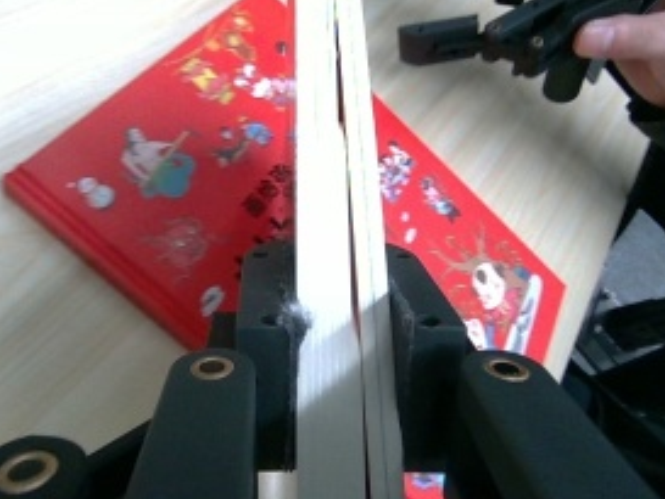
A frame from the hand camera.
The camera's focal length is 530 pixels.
> Is the red book at [166, 200] further away from the camera than the point at [400, 320]? Yes or no?
Yes.
> Does the point at [371, 468] or the point at [147, 37] sit farther from the camera?
That would be the point at [147, 37].
> How much farther from the viewer is the point at [661, 288] than the point at [468, 20]?
139.7 cm.
> distance from the red book at [166, 200] to the point at [468, 20]?
I get 18.2 cm.
> How far off is the point at [588, 105] from whoever took this picture?
Depth: 44.5 cm.
> Check whether the distance from the camera to the point at [142, 81] is below 12 cm. Yes or no?
No.
> What distance separates the point at [142, 81] from the point at [400, 320]?
Looks like 18.2 cm.
